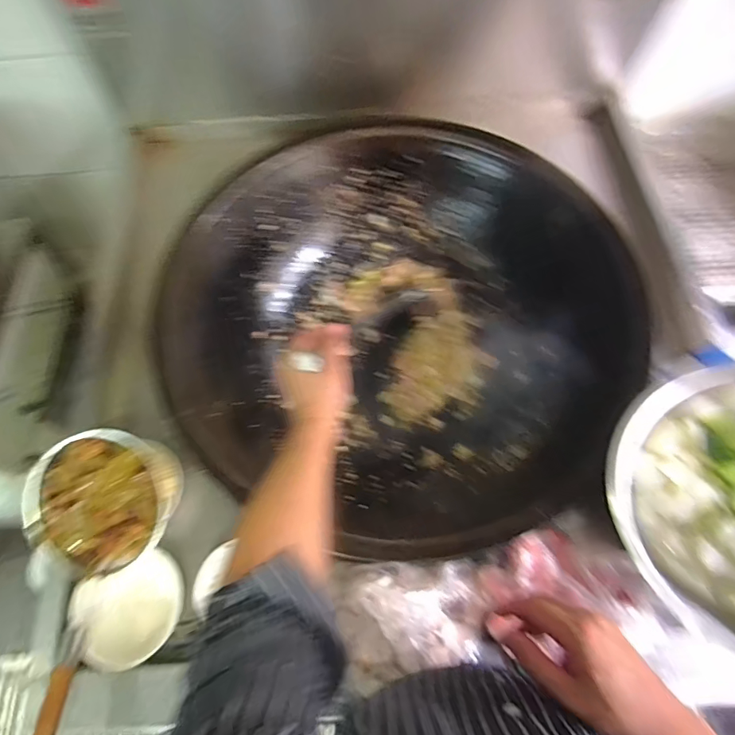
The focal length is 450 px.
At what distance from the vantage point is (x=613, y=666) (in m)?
0.368

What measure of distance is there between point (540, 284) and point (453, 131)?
0.365 meters

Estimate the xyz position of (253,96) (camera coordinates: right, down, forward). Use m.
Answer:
(-0.361, -0.846, 1.390)

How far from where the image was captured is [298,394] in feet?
1.701

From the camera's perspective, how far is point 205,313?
32.86 inches

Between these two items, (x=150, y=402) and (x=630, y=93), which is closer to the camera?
(x=150, y=402)

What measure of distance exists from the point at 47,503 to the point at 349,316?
2.295ft

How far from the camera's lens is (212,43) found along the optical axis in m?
1.261

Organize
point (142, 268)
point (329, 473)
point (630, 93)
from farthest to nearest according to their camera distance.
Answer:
point (630, 93)
point (142, 268)
point (329, 473)

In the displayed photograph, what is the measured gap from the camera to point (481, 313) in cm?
102.2

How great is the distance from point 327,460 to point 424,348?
0.575 metres

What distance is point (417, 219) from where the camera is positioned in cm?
104.3

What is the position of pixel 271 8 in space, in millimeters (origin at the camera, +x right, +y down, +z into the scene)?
(-268, -990, 1232)

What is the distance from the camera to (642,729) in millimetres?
351

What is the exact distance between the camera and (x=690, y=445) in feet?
2.211

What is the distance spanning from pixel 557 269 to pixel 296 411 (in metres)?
0.689

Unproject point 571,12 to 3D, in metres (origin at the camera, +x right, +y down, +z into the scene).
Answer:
(0.451, -0.794, 1.040)

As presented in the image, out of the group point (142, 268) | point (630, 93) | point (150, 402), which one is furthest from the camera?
point (630, 93)

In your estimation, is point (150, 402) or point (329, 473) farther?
point (150, 402)

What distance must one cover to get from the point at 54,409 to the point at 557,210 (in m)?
1.194

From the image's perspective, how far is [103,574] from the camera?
0.605 meters

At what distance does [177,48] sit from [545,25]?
96.6 centimetres

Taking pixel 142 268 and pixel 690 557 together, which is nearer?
pixel 690 557
